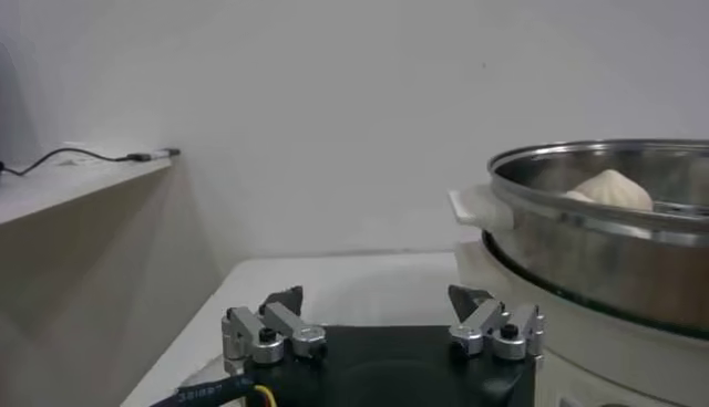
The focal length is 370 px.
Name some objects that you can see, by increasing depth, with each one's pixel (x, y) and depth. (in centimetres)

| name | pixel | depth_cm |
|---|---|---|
| metal steamer pot | [651, 269] | 21.3 |
| white electric cooker base | [596, 358] | 25.1 |
| white steamed bun | [610, 187] | 36.4 |
| black usb cable | [166, 153] | 65.1 |

